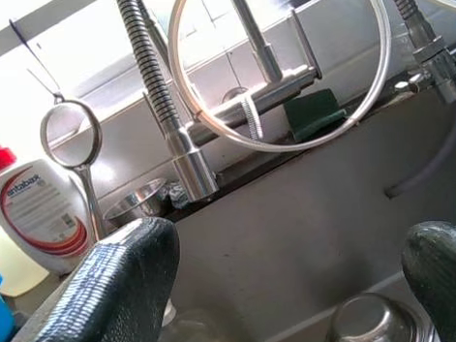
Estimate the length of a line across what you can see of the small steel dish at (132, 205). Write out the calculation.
Actual size ≈ 8.3 cm
Endpoints: (104, 215), (166, 194)
Size in the image = √((166 − 104)² + (215 − 194)²) = 65 px
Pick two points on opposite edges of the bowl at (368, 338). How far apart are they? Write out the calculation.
Actual size ≈ 10.9 cm
Endpoints: (326, 338), (421, 338)
Size in the image = 421 − 326 = 95 px
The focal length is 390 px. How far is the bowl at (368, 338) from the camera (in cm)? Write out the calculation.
Depth = focal length × actual size / size in the image = 390 × 10.9 / 95 = 44.7 cm
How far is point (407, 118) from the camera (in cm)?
44.6
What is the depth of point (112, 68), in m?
0.522
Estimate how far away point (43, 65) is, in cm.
45.4
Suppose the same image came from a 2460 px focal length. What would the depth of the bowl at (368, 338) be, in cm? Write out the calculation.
Depth = focal length × actual size / size in the image = 2460 × 10.9 / 95 = 282.3 cm
